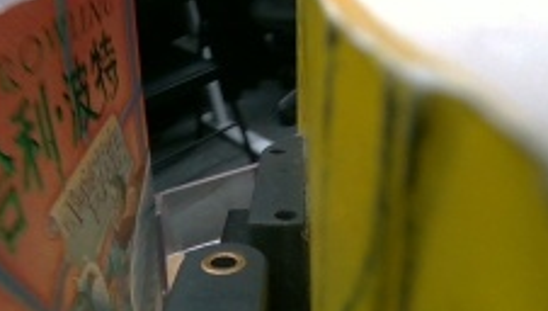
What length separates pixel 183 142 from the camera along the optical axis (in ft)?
6.925

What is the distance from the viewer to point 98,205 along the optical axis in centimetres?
18.2

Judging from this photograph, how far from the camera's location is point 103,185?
0.610 ft

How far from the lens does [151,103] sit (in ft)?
5.012

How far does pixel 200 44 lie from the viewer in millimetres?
1759

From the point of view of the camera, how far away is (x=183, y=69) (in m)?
1.631
